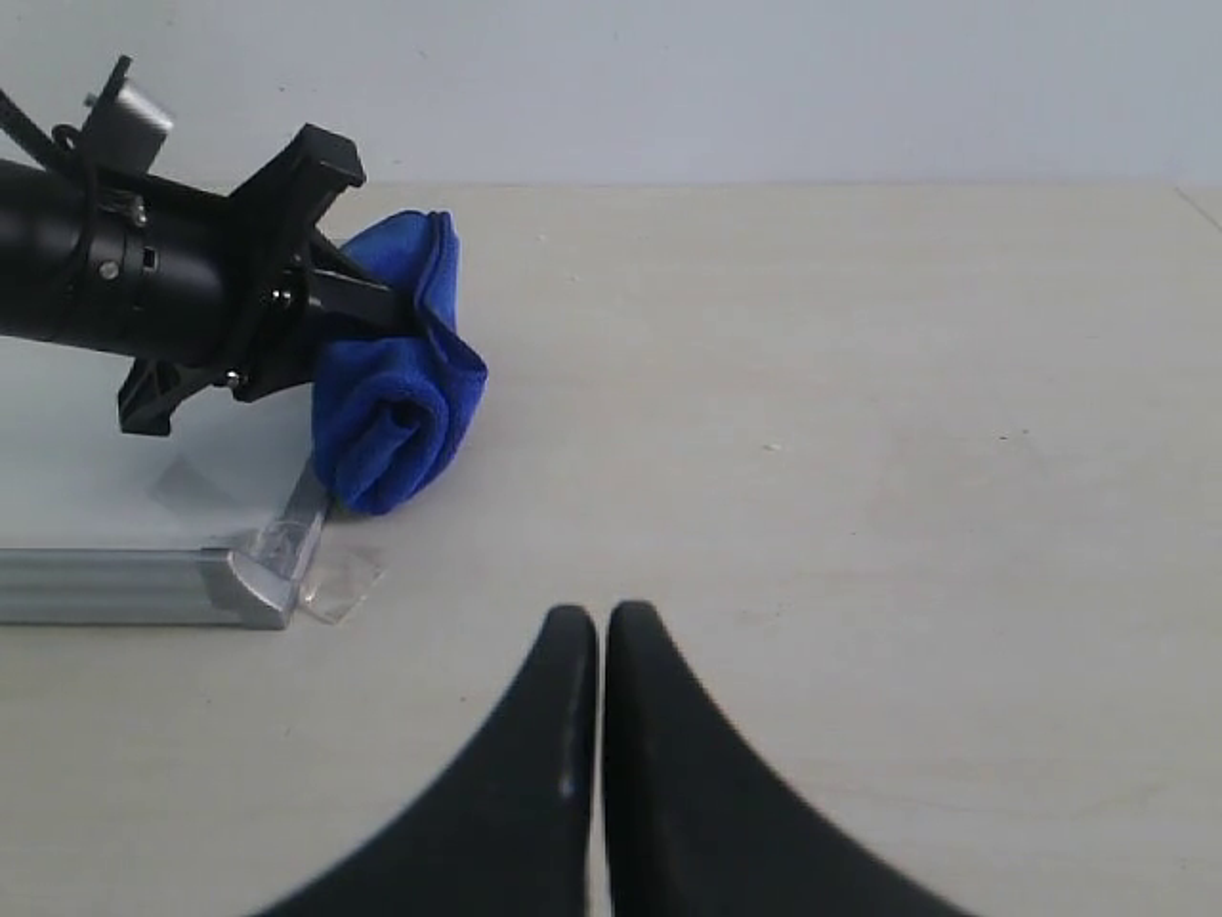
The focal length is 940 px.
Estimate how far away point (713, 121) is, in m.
0.647
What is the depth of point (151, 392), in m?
0.363
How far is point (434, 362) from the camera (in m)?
0.374
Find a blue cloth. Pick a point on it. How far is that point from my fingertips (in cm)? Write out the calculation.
Where the fingertips would meet: at (604, 670), depth: about 12.0 cm
Blue cloth: at (396, 400), depth: about 35.6 cm
Forward = object depth - fingertip depth = 35.6 - 12.0 = 23.6 cm
Right of the fingertips: about -8.0 cm
Down from the fingertips: about -4.0 cm
Straight-line distance = sqrt(forward^2 + right^2 + down^2) = sqrt(23.6^2 + (-8.0)^2 + (-4.0)^2) = 25.2 cm
